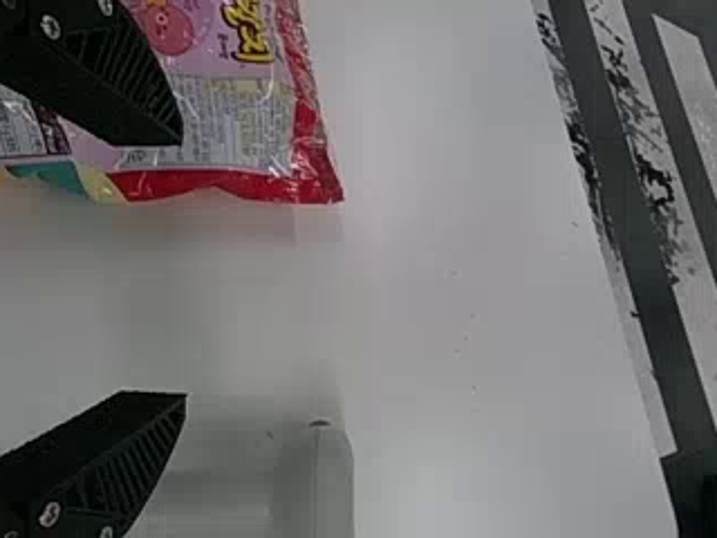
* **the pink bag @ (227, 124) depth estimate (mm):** 272
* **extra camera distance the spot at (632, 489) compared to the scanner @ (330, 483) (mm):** 207
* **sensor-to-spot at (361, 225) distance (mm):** 358
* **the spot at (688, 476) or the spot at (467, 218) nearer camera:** spot at (467, 218)
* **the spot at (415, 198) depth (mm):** 393
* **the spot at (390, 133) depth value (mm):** 400
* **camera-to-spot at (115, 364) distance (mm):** 252
